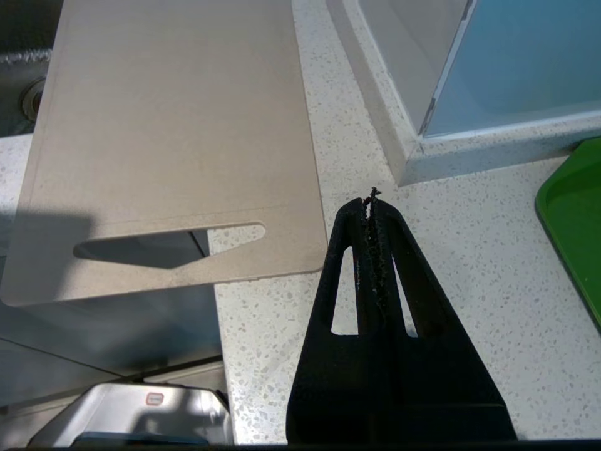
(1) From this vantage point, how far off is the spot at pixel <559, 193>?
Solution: 0.356 m.
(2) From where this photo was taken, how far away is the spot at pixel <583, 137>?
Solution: About 0.357 m.
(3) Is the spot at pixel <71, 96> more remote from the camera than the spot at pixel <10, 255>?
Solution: Yes.
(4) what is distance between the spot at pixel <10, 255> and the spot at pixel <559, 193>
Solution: roughly 0.470 m
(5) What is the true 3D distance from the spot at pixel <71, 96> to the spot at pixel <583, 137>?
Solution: approx 0.484 m
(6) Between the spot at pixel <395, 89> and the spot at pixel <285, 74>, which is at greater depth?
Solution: The spot at pixel <285, 74> lies farther out.
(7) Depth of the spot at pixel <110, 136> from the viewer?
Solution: That's 0.378 m.
